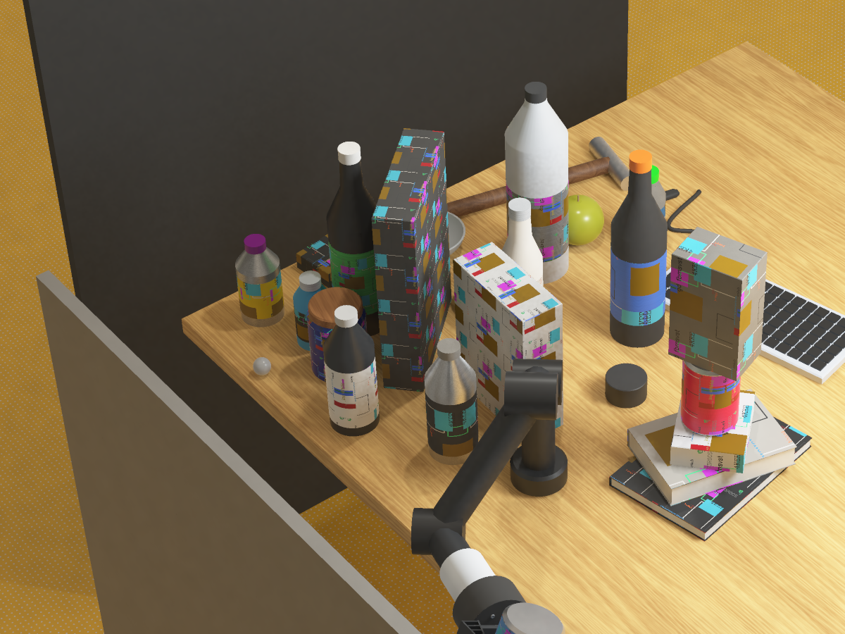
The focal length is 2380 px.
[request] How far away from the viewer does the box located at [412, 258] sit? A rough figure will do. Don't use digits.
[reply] three hundred ten centimetres
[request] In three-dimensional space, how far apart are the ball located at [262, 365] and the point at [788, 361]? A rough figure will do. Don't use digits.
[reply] seventy-two centimetres
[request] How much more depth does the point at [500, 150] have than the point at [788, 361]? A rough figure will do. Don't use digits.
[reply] eighty-six centimetres
